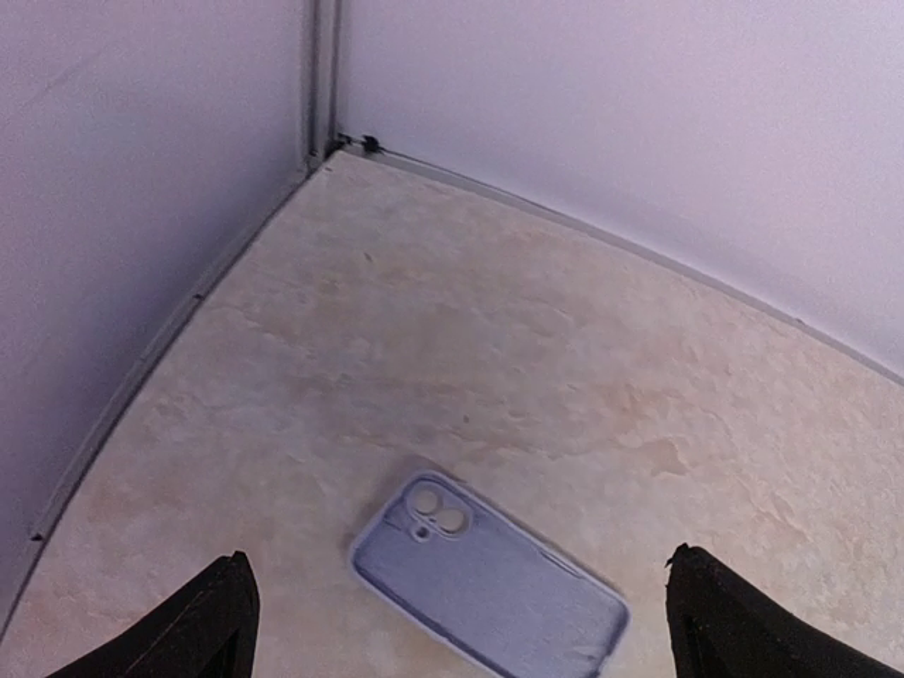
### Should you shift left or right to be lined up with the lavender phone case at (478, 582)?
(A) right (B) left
A

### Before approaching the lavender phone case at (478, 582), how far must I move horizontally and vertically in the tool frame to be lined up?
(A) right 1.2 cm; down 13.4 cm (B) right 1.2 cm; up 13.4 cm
A

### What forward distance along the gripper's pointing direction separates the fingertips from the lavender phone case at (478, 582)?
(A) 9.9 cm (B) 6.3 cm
A

